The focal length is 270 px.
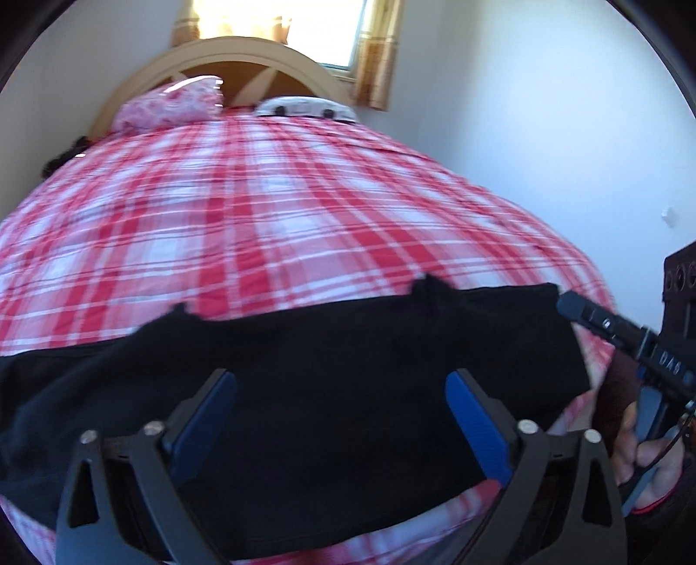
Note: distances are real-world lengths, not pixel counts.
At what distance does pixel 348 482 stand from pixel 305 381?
0.067m

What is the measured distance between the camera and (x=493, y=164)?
146.5 centimetres

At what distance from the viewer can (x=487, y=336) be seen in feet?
0.647

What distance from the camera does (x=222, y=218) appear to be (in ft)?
1.026

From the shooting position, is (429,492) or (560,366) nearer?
(429,492)

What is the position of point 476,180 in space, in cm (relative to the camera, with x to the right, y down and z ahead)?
(99.6, -85.1, 163.8)

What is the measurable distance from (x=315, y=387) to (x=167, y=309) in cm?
14.9

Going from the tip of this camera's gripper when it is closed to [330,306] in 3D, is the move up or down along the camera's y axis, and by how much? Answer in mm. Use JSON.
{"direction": "up", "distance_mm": 27}

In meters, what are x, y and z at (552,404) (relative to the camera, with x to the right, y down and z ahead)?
(0.177, 0.090, 0.156)

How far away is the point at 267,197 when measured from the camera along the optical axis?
372 mm

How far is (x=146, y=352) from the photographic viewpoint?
13.9 centimetres

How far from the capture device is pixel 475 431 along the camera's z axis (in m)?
0.079

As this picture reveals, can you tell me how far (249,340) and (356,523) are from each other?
13.1 centimetres

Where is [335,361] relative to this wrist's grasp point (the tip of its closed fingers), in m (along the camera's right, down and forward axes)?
(-0.003, 0.008, 0.039)

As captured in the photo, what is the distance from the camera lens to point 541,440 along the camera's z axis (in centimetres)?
5.4

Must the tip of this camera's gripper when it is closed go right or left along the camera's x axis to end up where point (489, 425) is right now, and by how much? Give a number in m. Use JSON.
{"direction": "right", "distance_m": 0.049}

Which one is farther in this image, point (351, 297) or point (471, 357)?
point (351, 297)

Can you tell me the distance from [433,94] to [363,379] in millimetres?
2461

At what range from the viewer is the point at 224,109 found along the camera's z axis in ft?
4.029

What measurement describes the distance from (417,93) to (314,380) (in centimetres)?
240.2

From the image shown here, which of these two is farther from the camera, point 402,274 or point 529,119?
point 529,119

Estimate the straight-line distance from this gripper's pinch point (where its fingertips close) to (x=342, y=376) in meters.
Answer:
0.037

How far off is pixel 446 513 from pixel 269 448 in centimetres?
12.2

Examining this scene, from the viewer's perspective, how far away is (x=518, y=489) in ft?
0.130

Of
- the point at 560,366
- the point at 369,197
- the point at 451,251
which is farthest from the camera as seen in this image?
the point at 369,197

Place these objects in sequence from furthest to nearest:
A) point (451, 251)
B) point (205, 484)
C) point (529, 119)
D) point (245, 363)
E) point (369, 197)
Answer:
1. point (529, 119)
2. point (369, 197)
3. point (451, 251)
4. point (245, 363)
5. point (205, 484)

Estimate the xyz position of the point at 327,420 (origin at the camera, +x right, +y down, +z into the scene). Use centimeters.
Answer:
(-0.7, 7.1, 14.1)
